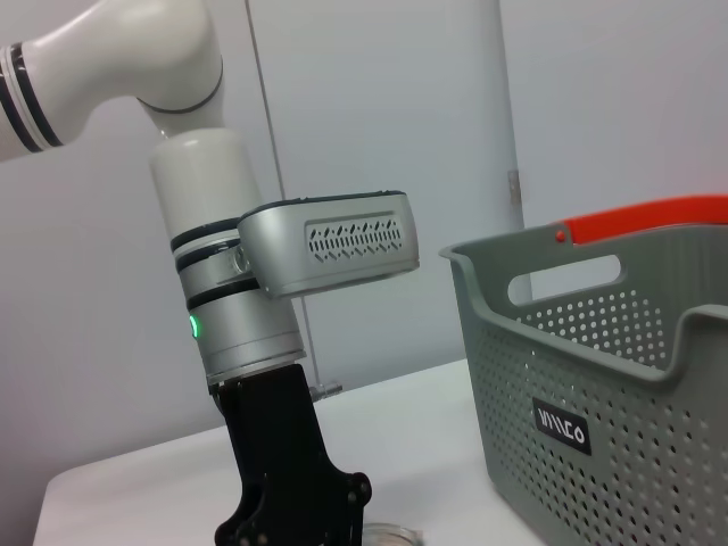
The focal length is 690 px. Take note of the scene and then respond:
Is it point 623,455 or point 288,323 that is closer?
point 623,455

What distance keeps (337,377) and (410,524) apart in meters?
0.371

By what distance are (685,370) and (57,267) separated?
0.678 meters

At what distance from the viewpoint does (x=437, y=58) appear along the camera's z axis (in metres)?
0.855

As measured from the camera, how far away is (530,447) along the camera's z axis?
461mm

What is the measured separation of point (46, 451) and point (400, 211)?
0.591 meters

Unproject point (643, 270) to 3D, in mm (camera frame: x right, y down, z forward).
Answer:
(240, -4, 610)

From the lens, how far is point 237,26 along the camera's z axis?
789mm

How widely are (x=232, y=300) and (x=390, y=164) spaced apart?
482mm

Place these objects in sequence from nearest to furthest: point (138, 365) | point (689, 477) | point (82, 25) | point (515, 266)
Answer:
1. point (689, 477)
2. point (82, 25)
3. point (515, 266)
4. point (138, 365)

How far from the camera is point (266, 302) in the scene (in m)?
0.427

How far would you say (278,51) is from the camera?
80.5cm

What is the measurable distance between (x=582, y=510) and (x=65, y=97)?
40.4cm

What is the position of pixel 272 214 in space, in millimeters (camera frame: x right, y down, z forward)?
(-55, -34, 387)

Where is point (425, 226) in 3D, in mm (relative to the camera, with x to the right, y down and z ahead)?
(72, -62, 890)

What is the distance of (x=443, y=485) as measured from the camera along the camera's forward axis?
0.590 meters

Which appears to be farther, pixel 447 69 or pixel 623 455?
pixel 447 69

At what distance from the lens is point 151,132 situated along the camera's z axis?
0.782 m

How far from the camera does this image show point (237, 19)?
31.01 inches

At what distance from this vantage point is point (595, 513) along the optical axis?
400 mm

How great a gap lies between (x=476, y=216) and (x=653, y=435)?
1.933 feet

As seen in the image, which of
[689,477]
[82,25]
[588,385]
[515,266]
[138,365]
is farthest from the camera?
[138,365]

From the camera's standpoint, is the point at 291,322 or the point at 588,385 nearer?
the point at 588,385
